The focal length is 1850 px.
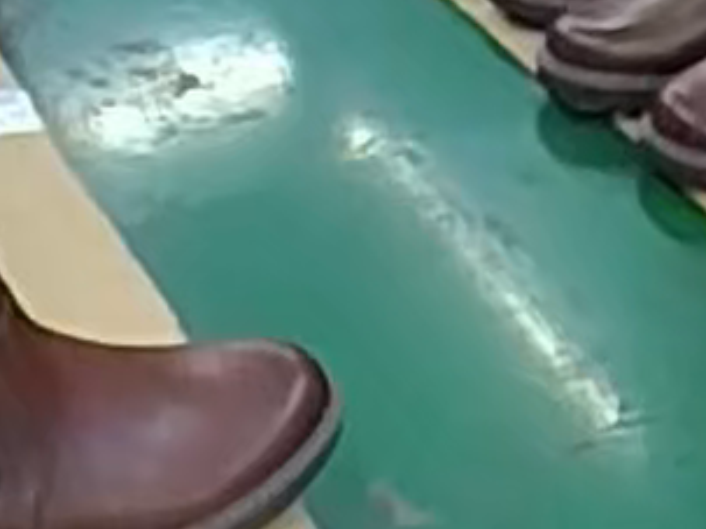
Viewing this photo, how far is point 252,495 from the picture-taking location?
76.5 centimetres

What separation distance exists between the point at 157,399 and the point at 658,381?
0.26m

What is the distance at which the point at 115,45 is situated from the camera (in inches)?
47.81

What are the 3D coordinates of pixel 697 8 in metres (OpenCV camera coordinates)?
(0.190, -0.142, 1.050)

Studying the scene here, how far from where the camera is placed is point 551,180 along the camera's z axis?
40.95 inches

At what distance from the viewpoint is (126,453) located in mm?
755

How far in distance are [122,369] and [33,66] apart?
0.48m

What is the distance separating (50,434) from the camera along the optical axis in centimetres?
73.4

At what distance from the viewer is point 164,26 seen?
1.22 m

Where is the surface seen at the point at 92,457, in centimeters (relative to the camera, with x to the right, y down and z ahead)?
(-10.6, 7.9, 74.7)

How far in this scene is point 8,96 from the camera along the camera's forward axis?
1097mm

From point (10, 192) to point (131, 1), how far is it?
258 millimetres

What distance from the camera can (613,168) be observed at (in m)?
1.03

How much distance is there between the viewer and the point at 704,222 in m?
0.99

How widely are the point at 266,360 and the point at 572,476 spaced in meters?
0.15

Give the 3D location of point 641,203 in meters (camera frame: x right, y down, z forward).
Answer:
(0.154, -0.033, 1.010)
